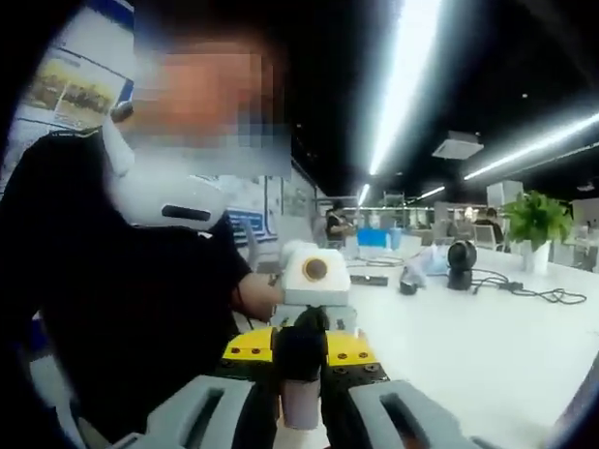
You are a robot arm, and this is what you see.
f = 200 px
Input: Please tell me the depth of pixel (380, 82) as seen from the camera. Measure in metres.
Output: Roughly 1.990m.
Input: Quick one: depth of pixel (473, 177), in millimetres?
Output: Roughly 3528mm.
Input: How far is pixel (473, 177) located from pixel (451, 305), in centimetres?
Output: Roughly 517.4cm.
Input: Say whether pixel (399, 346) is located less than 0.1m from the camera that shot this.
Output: No.
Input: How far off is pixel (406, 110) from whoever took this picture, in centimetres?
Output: Roughly 244.5cm.
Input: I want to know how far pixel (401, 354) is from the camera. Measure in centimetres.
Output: Roughly 21.4cm.
